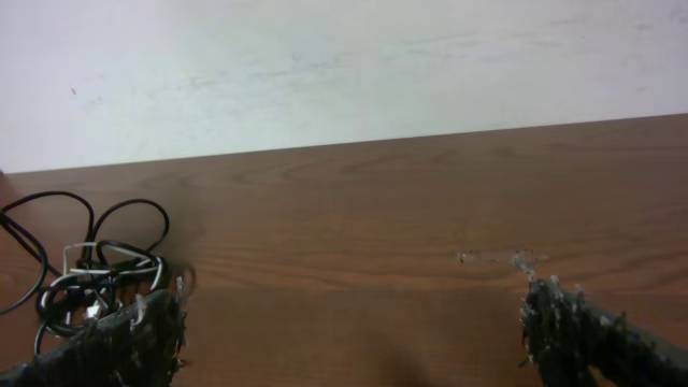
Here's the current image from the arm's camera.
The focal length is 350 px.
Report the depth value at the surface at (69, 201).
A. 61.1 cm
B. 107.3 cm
A
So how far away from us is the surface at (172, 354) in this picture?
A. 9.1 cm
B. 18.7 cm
A
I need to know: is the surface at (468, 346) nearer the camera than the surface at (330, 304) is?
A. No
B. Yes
B
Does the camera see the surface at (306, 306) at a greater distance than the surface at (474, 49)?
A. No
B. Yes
A
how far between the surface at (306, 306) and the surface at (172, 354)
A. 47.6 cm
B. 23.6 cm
B
